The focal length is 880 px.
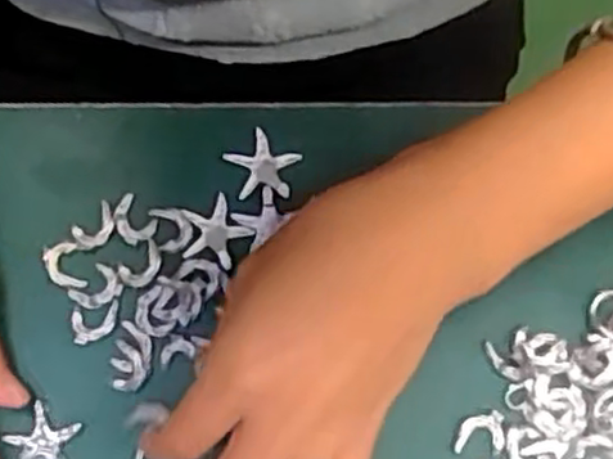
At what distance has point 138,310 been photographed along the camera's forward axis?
337mm

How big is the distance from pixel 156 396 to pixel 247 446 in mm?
64

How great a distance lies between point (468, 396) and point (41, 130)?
195 millimetres

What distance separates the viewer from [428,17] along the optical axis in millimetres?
471

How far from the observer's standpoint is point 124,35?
1.511ft

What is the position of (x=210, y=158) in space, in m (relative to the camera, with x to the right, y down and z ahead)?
(-0.038, -0.028, 0.347)

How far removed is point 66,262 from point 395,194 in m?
0.14

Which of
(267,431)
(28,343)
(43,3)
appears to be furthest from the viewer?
(43,3)

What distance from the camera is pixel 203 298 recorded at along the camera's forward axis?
1.108 ft

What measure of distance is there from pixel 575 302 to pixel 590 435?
0.159ft

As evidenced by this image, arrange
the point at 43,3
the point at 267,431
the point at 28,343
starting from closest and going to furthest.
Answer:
the point at 267,431 < the point at 28,343 < the point at 43,3

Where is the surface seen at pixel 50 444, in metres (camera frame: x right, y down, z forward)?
(-0.094, 0.079, 0.326)

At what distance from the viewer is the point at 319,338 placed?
27.1 centimetres

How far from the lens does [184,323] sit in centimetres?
33.5

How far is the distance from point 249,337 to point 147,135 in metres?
0.12

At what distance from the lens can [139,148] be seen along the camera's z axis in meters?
0.35

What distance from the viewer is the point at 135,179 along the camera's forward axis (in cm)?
34.5

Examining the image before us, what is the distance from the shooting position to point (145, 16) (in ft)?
1.44

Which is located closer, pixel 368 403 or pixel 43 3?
pixel 368 403

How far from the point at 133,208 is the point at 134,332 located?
0.156ft

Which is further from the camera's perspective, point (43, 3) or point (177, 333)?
point (43, 3)

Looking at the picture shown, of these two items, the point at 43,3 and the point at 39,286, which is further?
the point at 43,3

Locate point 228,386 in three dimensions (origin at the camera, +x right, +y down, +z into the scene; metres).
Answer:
(-0.024, 0.047, 0.269)
